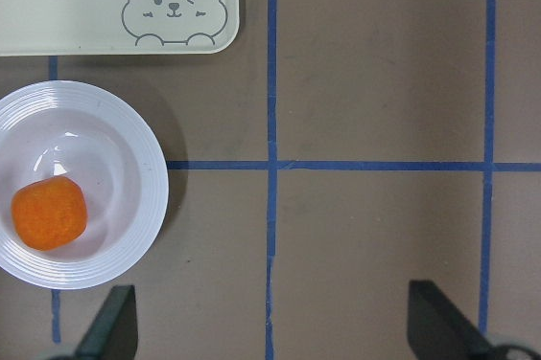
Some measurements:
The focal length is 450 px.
The side-to-side move that centers the gripper on the orange is 199 millimeters left.
Depth-wise, along the approach, the white round plate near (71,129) lies in front of the fingers by 334 millimeters.
The orange has a depth from the camera of 441 millimeters.
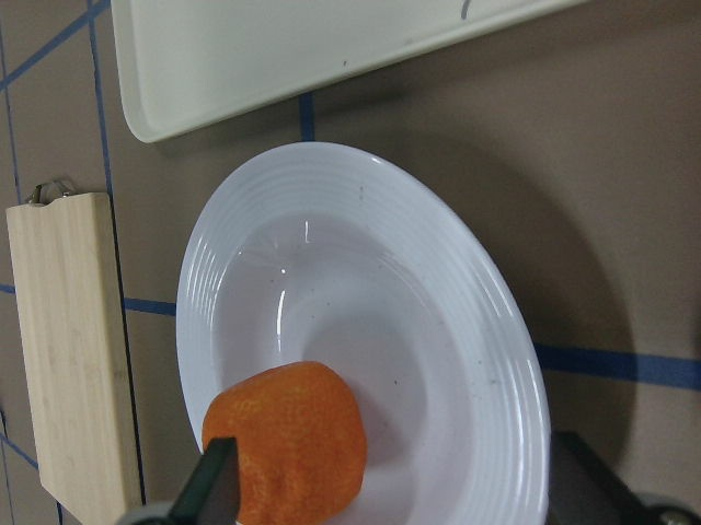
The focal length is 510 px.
The side-to-side move that centers the gripper on the white round plate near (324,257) is 26 millimeters left.
Depth-wise, along the approach, the white round plate lies in front of the fingers by 91 millimeters.
The orange has a depth from the camera of 213 millimeters.
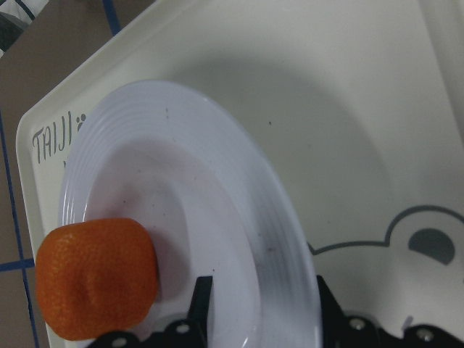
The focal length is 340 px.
The side-to-side move that centers the gripper on the orange is 82 millimeters left.
Depth-wise, along the approach, the plate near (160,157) lies in front of the fingers by 21 millimeters.
The orange has a depth from the camera of 175 millimeters.
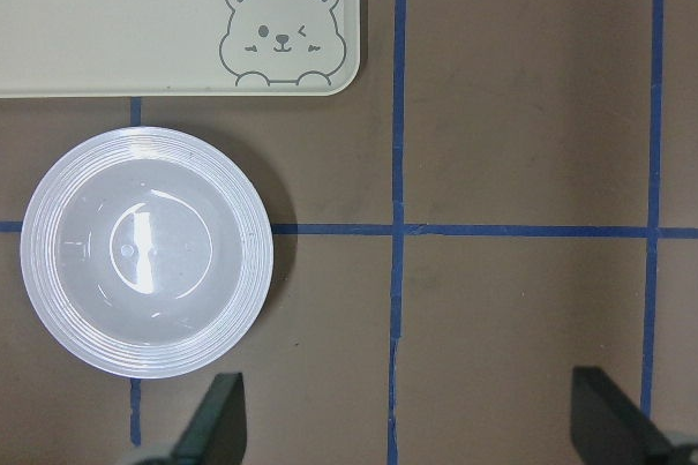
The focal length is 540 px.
The side-to-side move that centers the gripper on the white round plate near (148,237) is 215 millimeters left.
Depth-wise, along the approach, the white round plate lies in front of the fingers by 338 millimeters.
